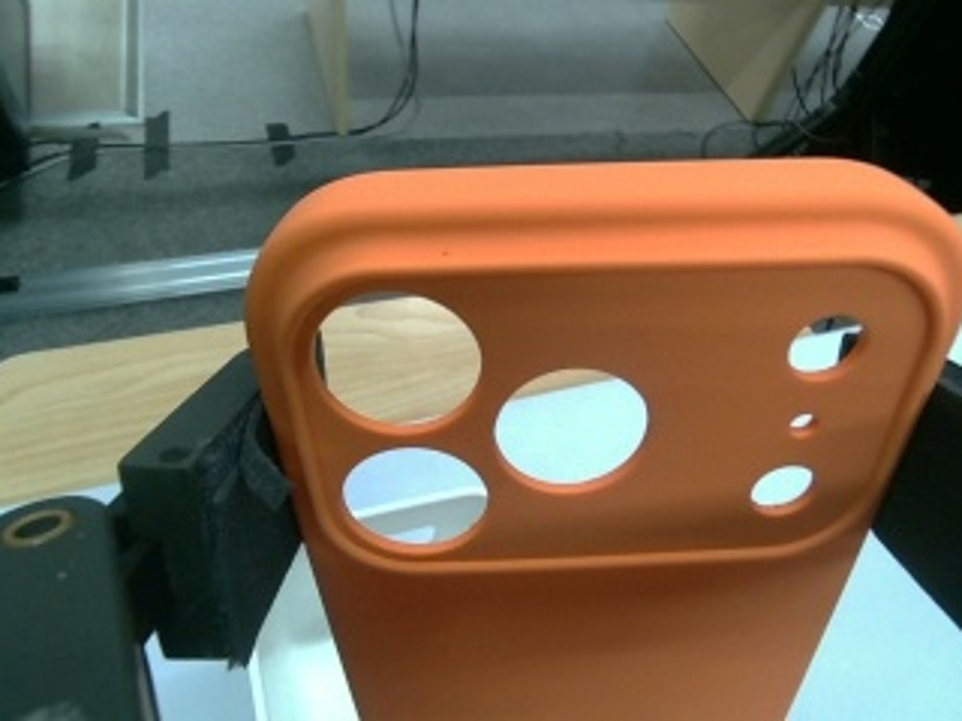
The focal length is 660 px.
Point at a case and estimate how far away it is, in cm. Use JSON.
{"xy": [656, 602], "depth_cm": 9.0}
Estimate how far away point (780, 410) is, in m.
0.076
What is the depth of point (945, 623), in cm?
34.2
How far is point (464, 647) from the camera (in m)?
0.094
